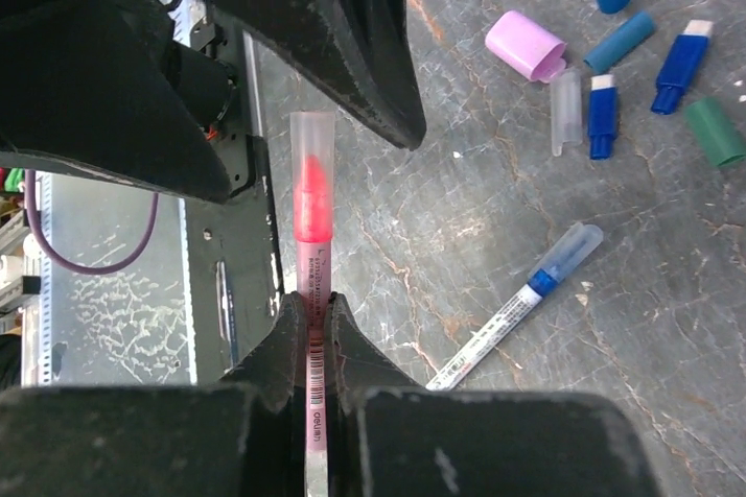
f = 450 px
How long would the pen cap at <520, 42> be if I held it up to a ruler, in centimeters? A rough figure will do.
4
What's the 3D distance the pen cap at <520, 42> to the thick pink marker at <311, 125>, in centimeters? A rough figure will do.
18
